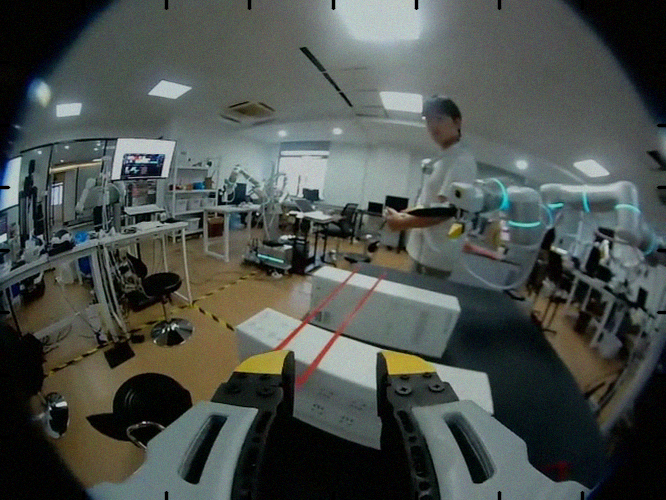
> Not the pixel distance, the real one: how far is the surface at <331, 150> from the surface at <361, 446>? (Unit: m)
5.66 m
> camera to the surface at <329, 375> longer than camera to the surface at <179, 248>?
nope
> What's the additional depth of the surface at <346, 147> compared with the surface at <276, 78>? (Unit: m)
2.80 m
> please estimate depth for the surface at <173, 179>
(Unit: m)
3.13 m
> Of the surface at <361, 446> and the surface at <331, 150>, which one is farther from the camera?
the surface at <331, 150>
